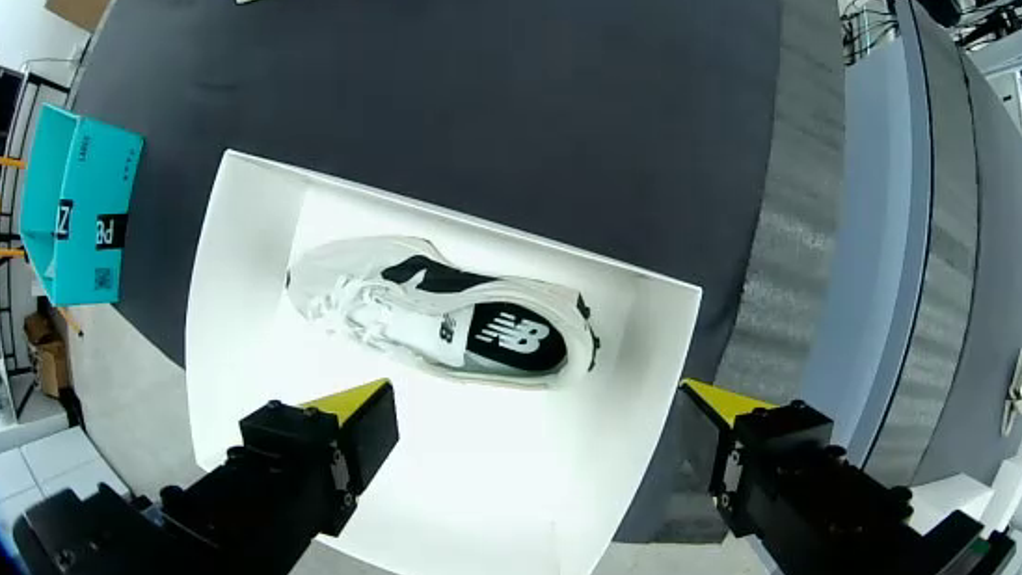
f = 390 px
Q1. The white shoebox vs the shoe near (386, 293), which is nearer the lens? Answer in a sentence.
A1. Of the white shoebox and the shoe near (386, 293), the camera is closer to the shoe.

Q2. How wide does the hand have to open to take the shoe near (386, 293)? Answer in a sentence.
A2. The span of the shoe near (386, 293) from edge to edge is 8.4 cm.

